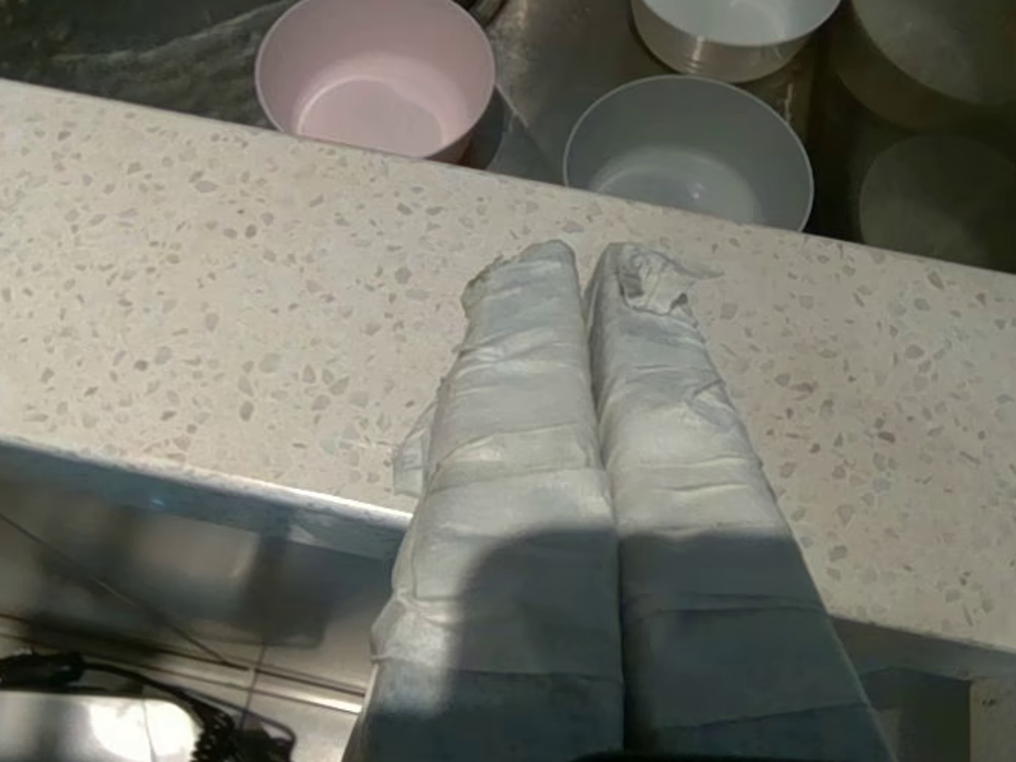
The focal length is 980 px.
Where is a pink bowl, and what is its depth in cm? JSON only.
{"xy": [375, 55], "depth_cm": 58.6}
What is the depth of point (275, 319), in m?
0.213
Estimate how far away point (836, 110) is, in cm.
50.5
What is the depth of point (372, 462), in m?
0.198
